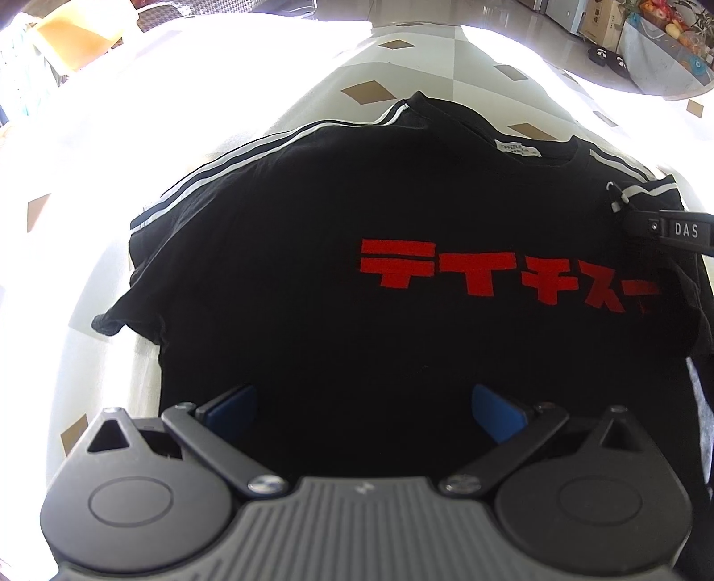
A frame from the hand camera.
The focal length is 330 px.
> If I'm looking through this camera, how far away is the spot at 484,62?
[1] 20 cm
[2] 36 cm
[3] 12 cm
[2] 36 cm
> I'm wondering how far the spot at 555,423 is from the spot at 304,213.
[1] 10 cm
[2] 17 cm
[2] 17 cm
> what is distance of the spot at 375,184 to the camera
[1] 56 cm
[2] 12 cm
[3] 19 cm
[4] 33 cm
[3] 19 cm
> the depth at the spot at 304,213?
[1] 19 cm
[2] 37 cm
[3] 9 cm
[1] 19 cm
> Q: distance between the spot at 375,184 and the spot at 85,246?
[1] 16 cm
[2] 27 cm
[2] 27 cm
